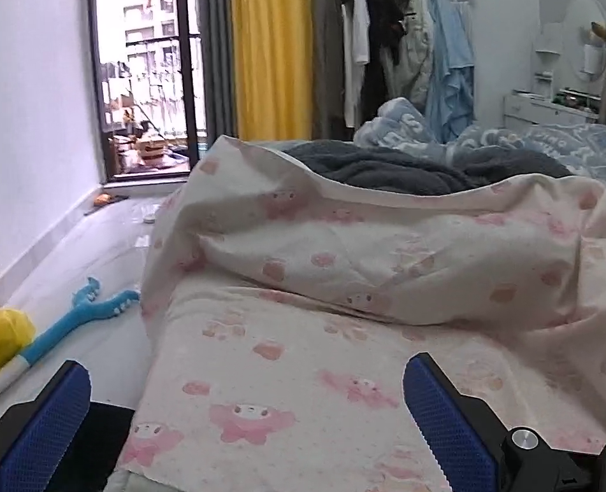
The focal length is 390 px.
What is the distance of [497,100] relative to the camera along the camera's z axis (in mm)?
2250

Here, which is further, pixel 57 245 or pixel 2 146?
pixel 57 245

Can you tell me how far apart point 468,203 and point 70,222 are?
6.427ft

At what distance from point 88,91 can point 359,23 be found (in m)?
1.64

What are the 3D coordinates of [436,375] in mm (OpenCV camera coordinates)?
(37, 35, 100)

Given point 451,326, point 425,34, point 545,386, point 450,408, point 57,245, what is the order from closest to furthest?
point 450,408 < point 545,386 < point 451,326 < point 57,245 < point 425,34

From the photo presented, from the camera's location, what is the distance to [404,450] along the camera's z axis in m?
0.27

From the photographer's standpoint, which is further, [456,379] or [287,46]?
[287,46]

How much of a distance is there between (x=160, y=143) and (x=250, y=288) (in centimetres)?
299.5

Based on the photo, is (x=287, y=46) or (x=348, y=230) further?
(x=287, y=46)

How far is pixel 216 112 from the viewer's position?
1.97 meters

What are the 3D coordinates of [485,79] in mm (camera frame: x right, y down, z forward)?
(1221, -1061, 2195)

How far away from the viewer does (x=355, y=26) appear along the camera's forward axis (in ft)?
5.53

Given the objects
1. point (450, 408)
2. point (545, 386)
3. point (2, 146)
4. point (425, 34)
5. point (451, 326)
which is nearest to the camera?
point (450, 408)

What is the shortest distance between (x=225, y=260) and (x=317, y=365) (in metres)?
0.21

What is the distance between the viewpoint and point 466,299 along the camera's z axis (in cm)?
40.7

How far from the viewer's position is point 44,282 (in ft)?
4.32

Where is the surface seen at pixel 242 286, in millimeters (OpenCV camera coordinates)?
(-79, 53, 506)

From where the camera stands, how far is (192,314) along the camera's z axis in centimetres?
45.6

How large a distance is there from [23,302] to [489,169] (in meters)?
1.50

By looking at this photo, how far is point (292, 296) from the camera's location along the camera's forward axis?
0.47 metres

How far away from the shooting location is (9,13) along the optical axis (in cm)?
107.7

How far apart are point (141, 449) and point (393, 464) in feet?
0.66
